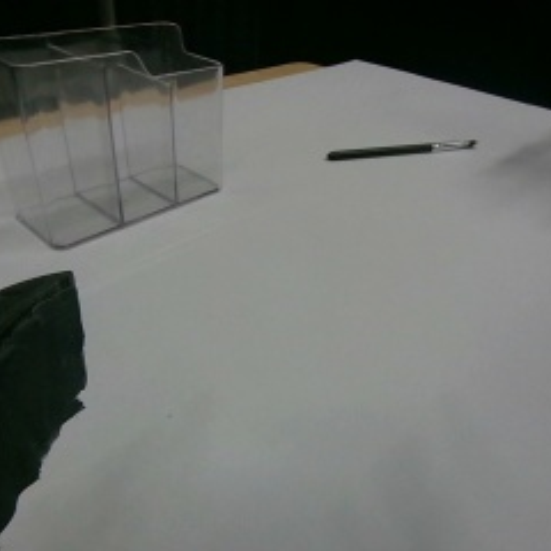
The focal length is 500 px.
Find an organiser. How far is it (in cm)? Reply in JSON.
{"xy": [102, 97], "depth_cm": 26.1}
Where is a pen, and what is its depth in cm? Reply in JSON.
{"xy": [458, 143], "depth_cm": 46.8}
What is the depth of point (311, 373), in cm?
22.2
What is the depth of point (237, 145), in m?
0.433
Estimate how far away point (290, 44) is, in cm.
148.5
